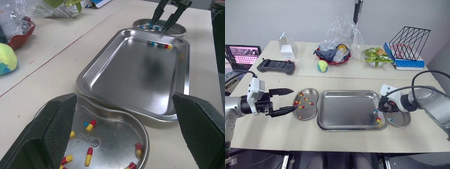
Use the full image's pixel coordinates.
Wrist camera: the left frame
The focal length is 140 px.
Depth of the stray blue-white capsule at 152,43 from the viewer (millimetres)? No need to be exact. Leave out the unit. -> 421
Depth of the point at 191,60 from the viewer (millimetres)? No need to be exact. Leave out the unit. -> 360
Depth of the point at 181,123 from the viewer (millimetres)? No need to be exact. Leave out the unit. -> 88
Depth of the point at 200,106 from the viewer (millimetres)? No need to be exact. Leave out the unit. -> 71
Depth of the point at 105,125 from the viewer (millimetres)? No need to be exact. Leave out the unit. -> 227
Depth of the point at 144,33 from the viewer (millimetres)? No need to be exact. Leave out the unit. -> 431
Is the point at 2,116 in excess of 100 millimeters from the lens? -> Yes.
Between the stray blue-white capsule at 152,43 and the point at 144,33, how far is it (millimetres)? No need to be exact. Leave out the unit. -> 42
